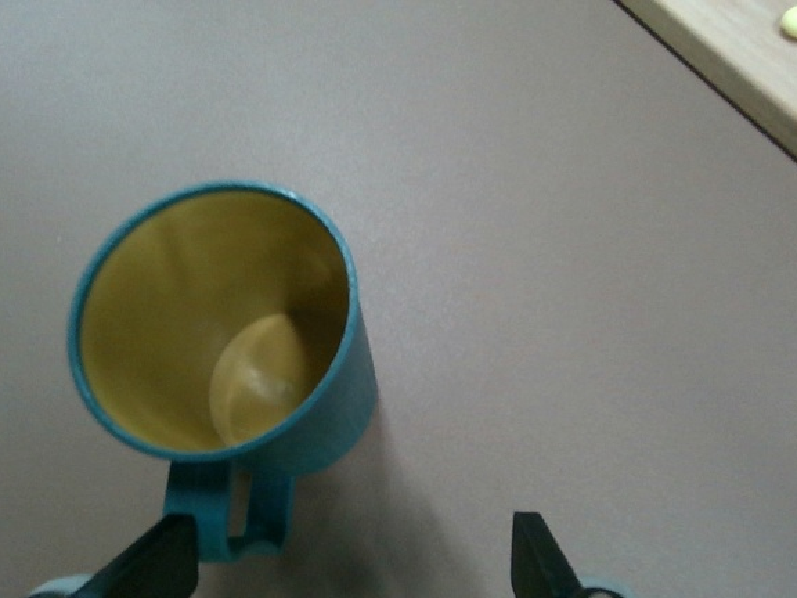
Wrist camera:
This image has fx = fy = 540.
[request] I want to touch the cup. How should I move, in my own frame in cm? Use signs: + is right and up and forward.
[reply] -6.1, 4.9, 6.9
